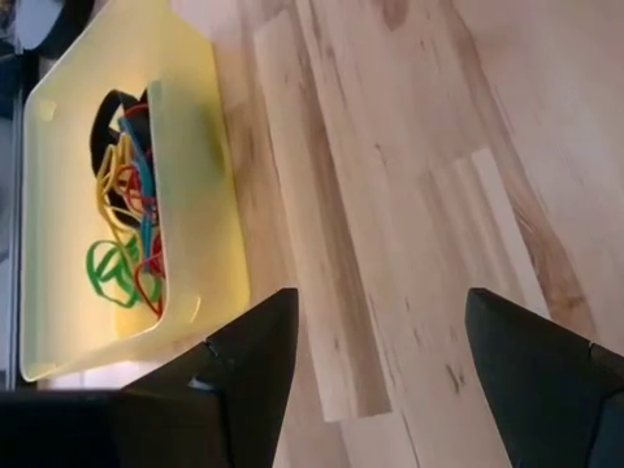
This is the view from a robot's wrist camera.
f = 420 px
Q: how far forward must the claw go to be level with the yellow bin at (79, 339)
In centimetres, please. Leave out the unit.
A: 19
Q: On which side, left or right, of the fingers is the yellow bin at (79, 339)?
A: left
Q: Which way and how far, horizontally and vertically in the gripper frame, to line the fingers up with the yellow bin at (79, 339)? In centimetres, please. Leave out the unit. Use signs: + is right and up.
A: -23, -14
